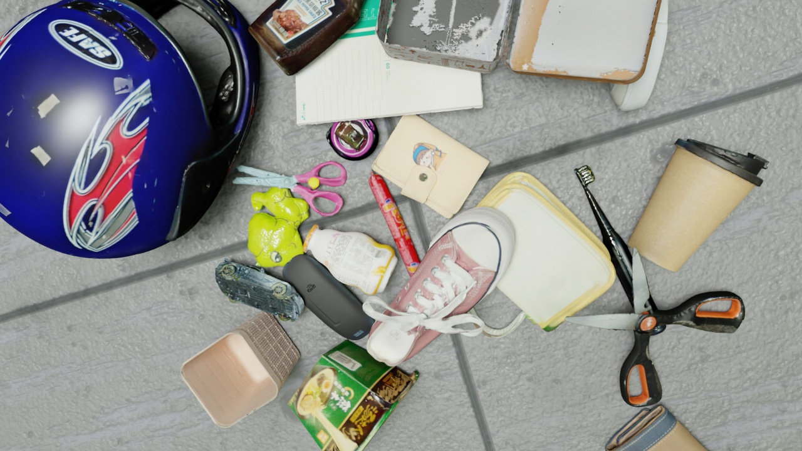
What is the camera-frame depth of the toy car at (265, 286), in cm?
70.0
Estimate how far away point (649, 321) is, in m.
0.627
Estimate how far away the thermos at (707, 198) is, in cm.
61.8
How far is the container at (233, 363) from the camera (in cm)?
69.0
